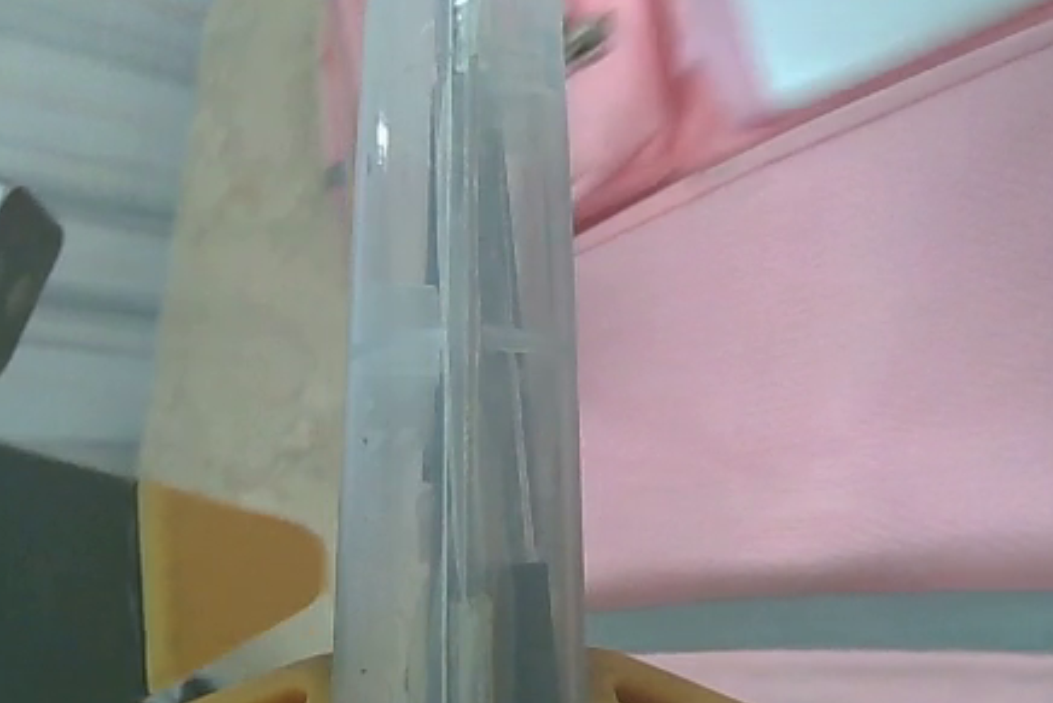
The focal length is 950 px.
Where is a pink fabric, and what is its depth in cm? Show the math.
Location: (906, 349)
Opposite edges: (904, 83), (920, 588)
Apparent size = sqrt((920 - 904)^2 + (588 - 83)^2) = 505 px
True size ≈ 8.5 cm
Distance = focal length * true size / apparent size = 950 * 8.5 / 505 = 16.0 cm
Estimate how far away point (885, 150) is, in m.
0.162
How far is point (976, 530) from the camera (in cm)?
15.3
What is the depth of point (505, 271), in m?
0.072
